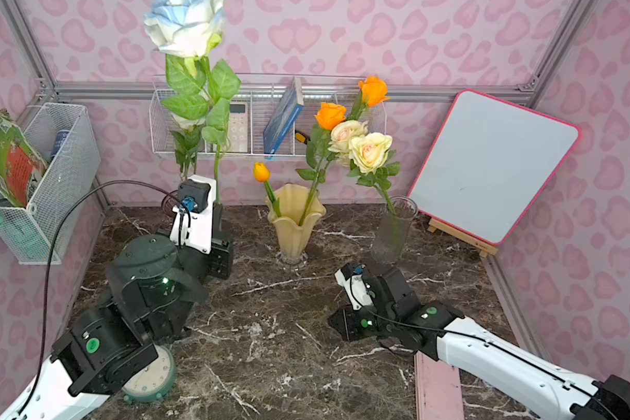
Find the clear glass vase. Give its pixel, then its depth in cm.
(400, 210), 100.2 cm
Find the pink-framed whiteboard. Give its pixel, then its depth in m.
(483, 170), 0.926 m
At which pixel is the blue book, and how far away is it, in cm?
(281, 123), 91.2 cm
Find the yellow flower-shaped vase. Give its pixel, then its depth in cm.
(292, 234), 94.0 cm
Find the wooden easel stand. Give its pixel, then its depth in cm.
(484, 249), 108.0 cm
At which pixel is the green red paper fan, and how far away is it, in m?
(15, 164), 0.769 m
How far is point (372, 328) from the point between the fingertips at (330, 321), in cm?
14.4
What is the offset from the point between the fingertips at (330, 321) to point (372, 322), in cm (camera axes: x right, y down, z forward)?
5.7, -2.8, -13.3
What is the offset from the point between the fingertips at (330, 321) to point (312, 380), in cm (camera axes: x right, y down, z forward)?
-3.3, 14.4, 4.4
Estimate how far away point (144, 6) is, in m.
0.841
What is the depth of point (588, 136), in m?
0.844
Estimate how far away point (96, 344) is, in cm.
39.7
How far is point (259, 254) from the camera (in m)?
1.109
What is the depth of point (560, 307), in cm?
92.6
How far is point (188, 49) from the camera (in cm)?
35.0
